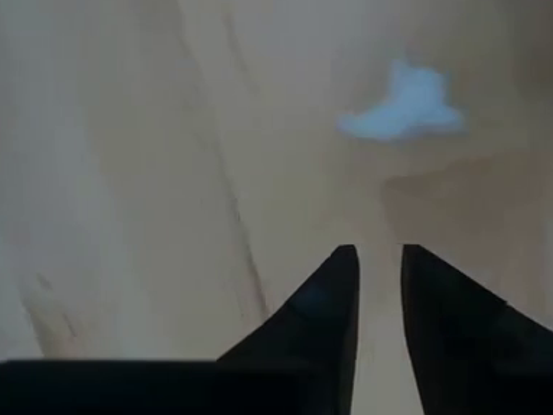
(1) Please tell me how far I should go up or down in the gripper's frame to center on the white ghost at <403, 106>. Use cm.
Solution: up by 2.7
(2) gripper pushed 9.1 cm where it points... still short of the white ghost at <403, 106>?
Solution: Nope
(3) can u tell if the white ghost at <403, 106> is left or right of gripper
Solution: right
